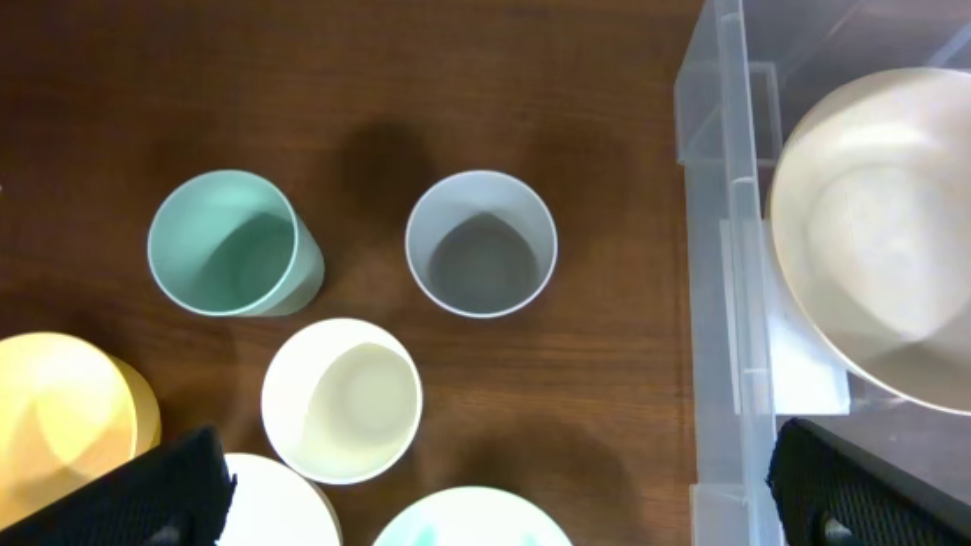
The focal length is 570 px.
Q1. So, the pale yellow cup seen at (50,405) or the white cup seen at (482,243), which would you say is farther from the gripper's fingertips?
Options: the pale yellow cup | the white cup
A1. the pale yellow cup

Q2. If the green cup seen at (236,261) were picked up and set down at the white cup seen at (482,243), which way would it have moved across the image: left or right?
Options: right | left
A2. right

Q3. In the image, should the pale yellow cup seen at (50,405) move up or down to reach the green cup seen at (236,261)?
Options: down | up
A3. up

